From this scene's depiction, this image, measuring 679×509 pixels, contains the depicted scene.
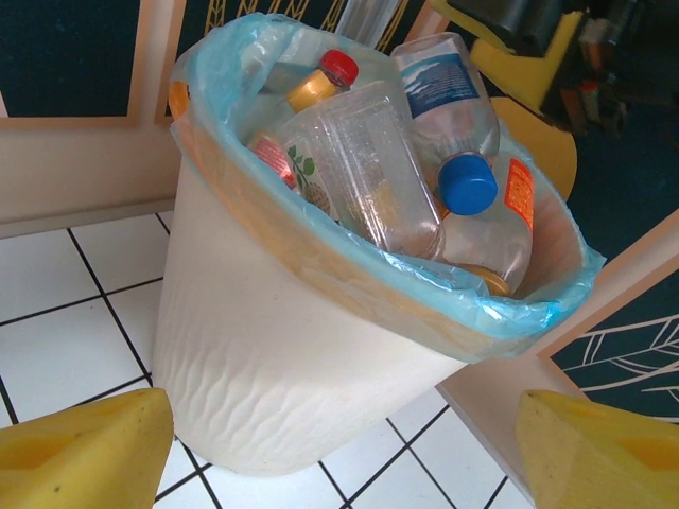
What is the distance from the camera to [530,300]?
0.20 meters

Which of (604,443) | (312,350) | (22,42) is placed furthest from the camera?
(22,42)

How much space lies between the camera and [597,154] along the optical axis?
1.370 ft

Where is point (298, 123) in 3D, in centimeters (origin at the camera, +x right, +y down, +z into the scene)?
(-2.1, -7.2, 22.6)

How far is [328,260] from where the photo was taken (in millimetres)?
164

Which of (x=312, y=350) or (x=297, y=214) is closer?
(x=297, y=214)

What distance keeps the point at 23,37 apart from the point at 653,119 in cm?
55.3

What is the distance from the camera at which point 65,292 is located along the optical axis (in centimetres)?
41.0

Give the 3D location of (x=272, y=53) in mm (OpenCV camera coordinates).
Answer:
(-45, -140, 287)

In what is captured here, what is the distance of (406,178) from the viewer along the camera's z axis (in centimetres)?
22.4

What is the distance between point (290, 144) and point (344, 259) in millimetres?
91

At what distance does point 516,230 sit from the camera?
249mm

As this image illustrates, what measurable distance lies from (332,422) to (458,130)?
0.21 metres

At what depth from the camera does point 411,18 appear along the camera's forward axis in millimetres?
511

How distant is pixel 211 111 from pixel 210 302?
0.10 m

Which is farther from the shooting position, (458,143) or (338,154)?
(458,143)

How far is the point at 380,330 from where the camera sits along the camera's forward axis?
0.19 m

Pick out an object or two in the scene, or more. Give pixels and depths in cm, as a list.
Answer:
- bin (297, 361): 22.1 cm
- blue cap (468, 183): 23.5 cm
- plastic bottles (366, 175): 22.0 cm
